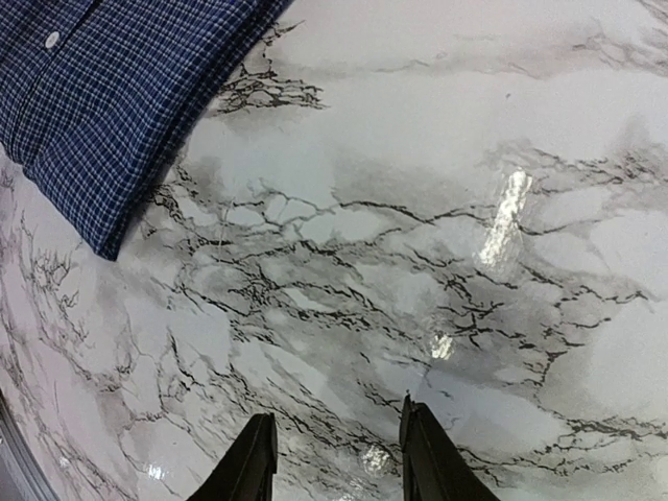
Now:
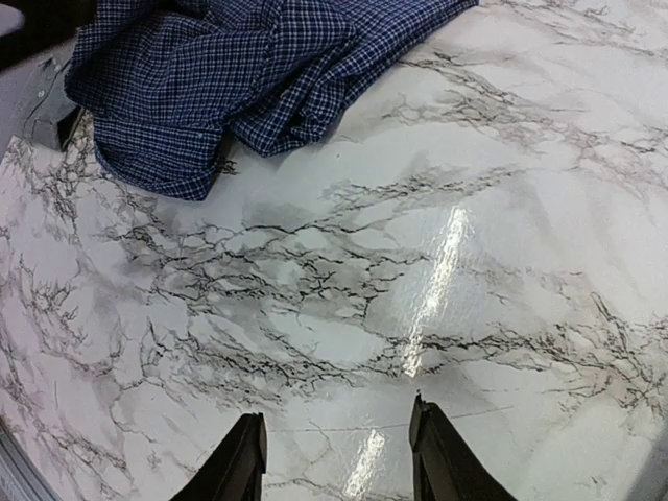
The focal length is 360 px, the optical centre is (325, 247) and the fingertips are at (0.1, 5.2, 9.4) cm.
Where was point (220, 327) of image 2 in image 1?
[286, 368]
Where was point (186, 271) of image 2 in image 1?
[230, 266]
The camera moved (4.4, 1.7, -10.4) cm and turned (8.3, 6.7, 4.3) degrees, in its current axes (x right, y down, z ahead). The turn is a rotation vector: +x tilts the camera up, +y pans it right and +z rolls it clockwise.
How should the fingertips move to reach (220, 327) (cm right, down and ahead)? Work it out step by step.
Same point in image 1: (286, 368)
Lens distortion: small
Corrected for the turn = (286, 368) rotated by (-8.3, -6.7, -4.3) degrees = (251, 437)
Disparity in y = 437 - 327 = 110 px
Pixels from centre = 437 - 247 = 190 px
Depth = (focal length × move down - pixels from centre × move ahead) / disparity = (360 × 1.7 - 190 × (-10.4)) / 110 = (612 - (-1976)) / 110 = 2588 / 110 = 23.5 cm
Right of the camera ≈ -7.1 cm
Down from the camera ≈ 5.4 cm
From the fingertips = (right, down, depth) - fingertips = (-7.1, 5.4, 23.5) - (0.1, 5.2, 9.4) = (-7.2, 0.2, 14.1) cm
Would the fingertips close on that exact spot? no
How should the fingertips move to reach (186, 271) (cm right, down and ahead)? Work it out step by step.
Same point in image 1: (230, 266)
Lens distortion: small
Corrected for the turn = (230, 266) rotated by (-8.3, -6.7, -4.3) degrees = (185, 330)
Disparity in y = 330 - 271 = 59 px
Pixels from centre = 330 - 247 = 83 px
Depth = (focal length × move down - pixels from centre × move ahead) / disparity = (360 × 1.7 - 83 × (-10.4)) / 59 = (612 - (-863.2)) / 59 = 1475.2 / 59 = 25.0 cm
Right of the camera ≈ -10.2 cm
Down from the camera ≈ 1.8 cm
From the fingertips = (right, down, depth) - fingertips = (-10.2, 1.8, 25.0) - (0.1, 5.2, 9.4) = (-10.3, -3.4, 15.6) cm
Would the fingertips close on that exact spot? no
